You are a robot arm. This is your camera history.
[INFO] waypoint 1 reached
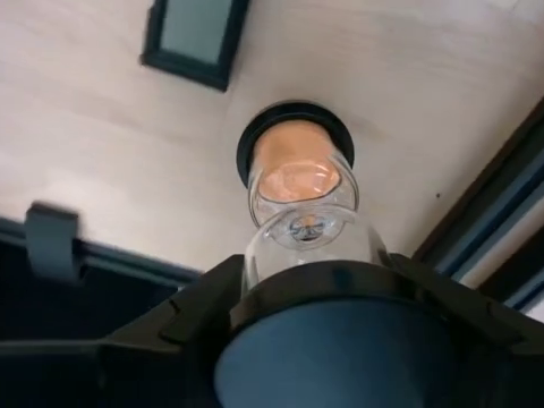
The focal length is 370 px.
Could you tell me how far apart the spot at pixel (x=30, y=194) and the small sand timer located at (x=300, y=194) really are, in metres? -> 0.177 m.
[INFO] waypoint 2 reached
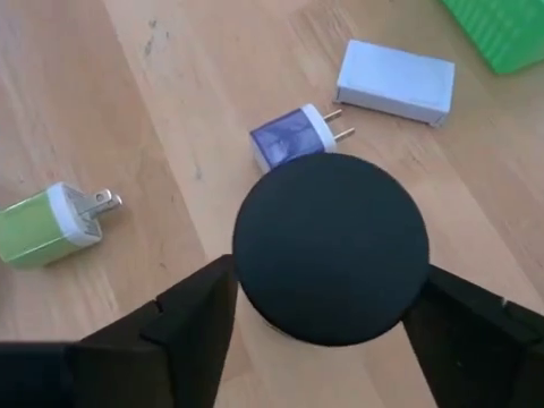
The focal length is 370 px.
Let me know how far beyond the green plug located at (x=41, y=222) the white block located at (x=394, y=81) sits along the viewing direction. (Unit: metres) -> 0.037 m.
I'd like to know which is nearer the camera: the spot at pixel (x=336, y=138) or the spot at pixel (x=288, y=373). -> The spot at pixel (x=288, y=373).
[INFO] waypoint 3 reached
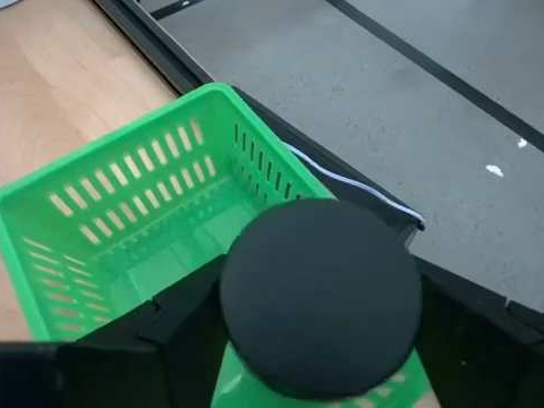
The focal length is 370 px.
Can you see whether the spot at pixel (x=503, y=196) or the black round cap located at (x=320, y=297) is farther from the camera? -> The spot at pixel (x=503, y=196).
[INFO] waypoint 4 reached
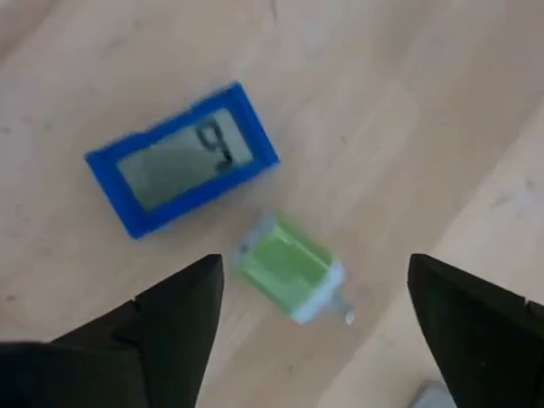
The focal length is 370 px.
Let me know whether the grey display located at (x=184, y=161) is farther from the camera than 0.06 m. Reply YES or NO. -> YES.
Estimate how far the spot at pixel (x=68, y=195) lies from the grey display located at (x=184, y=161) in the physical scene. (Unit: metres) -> 0.047 m.
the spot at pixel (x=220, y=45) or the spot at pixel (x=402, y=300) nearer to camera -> The spot at pixel (x=220, y=45).
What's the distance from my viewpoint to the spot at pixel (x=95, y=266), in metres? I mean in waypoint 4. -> 0.147 m.
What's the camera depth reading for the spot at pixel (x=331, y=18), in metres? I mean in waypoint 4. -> 0.160 m.
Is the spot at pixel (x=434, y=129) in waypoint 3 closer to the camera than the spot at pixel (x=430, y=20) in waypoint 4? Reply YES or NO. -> NO.
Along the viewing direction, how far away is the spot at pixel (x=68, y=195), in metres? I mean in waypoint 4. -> 0.143 m.
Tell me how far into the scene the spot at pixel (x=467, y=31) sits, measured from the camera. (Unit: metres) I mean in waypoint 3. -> 1.474 m.
